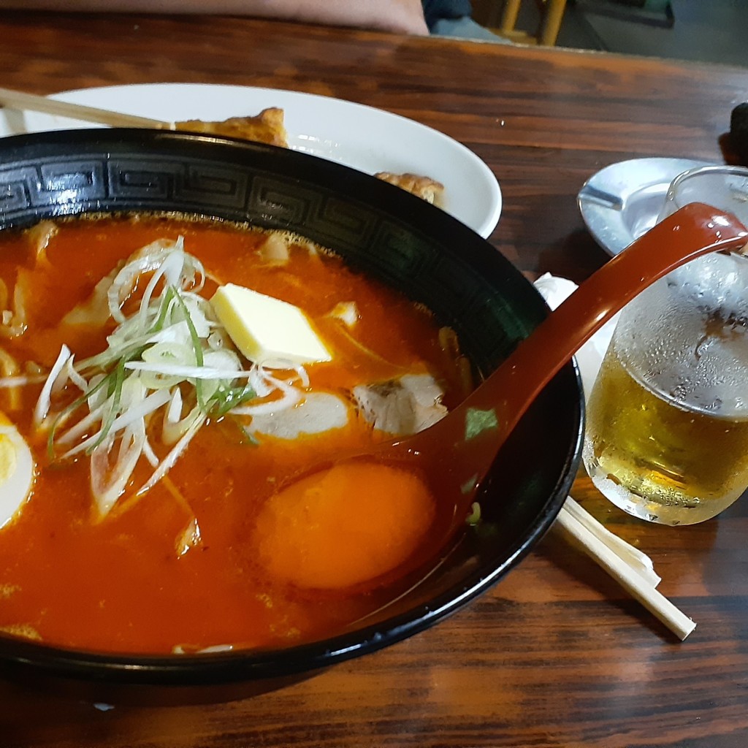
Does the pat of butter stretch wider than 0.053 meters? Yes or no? no
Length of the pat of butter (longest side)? 0.05 meters
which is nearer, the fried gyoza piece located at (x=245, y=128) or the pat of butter the pat of butter
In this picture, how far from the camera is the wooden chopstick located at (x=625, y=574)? 0.36 meters
